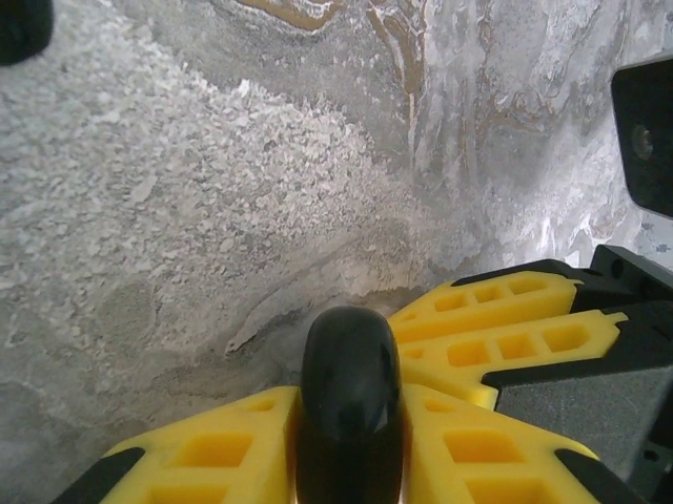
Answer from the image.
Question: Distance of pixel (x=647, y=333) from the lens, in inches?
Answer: Around 3.6 inches.

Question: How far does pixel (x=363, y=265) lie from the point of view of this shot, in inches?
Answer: About 4.8 inches from the camera.

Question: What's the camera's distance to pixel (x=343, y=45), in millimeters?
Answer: It's about 103 millimeters away.

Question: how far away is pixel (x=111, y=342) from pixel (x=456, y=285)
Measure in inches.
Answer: Roughly 4.1 inches in a straight line.

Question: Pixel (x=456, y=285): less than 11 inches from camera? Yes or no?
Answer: Yes.

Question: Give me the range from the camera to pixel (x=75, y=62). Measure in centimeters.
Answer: Depth: 6.4 centimeters.

